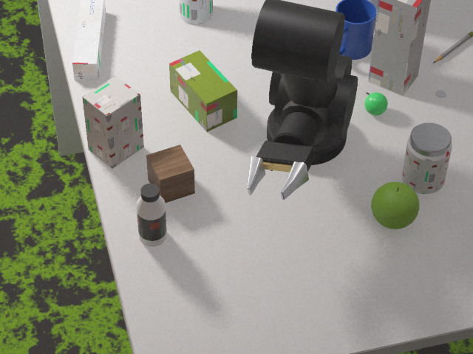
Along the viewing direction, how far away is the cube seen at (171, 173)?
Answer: From the lens, the cube seen at (171, 173) is about 2.06 m away.
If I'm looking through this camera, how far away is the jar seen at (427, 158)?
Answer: The estimated depth of the jar seen at (427, 158) from the camera is 2.05 m.
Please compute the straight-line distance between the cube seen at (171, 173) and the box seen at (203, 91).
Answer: Measured point to point, the cube seen at (171, 173) and the box seen at (203, 91) are 0.20 m apart.
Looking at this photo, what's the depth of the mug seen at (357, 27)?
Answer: The mug seen at (357, 27) is at a depth of 2.28 m.
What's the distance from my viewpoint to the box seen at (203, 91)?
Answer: Measured from the camera, the box seen at (203, 91) is 2.18 m away.
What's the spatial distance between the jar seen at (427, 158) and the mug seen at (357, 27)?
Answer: Taking depth into account, the jar seen at (427, 158) and the mug seen at (357, 27) are 0.35 m apart.
